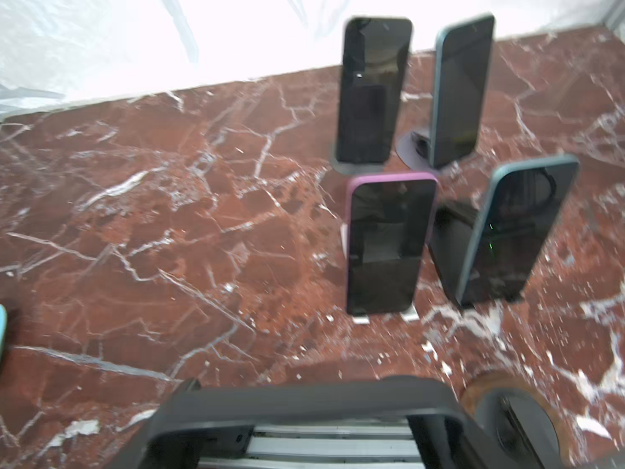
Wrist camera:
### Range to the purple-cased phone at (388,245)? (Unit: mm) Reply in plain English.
The depth of the purple-cased phone at (388,245) is 248 mm.

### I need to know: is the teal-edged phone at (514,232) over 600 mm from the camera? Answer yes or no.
no

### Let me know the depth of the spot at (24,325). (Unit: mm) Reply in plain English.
Relative to the camera, the spot at (24,325) sits at a depth of 329 mm.

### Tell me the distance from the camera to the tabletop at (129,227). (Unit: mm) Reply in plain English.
The range from the camera to the tabletop at (129,227) is 381 mm.

